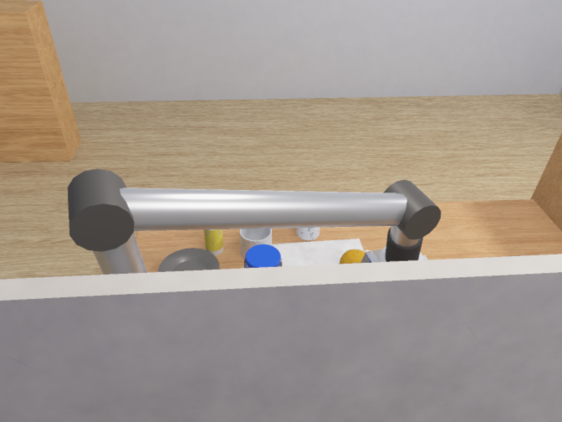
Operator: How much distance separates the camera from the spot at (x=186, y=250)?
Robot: around 119.1 cm
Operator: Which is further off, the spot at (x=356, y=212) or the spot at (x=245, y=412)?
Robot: the spot at (x=356, y=212)
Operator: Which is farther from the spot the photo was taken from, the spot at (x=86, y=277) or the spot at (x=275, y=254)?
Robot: the spot at (x=275, y=254)
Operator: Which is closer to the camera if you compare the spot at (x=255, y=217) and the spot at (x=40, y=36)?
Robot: the spot at (x=255, y=217)
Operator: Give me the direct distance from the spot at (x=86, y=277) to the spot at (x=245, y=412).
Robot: around 21.0 cm
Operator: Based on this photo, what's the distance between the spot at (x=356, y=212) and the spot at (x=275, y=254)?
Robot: around 36.8 cm
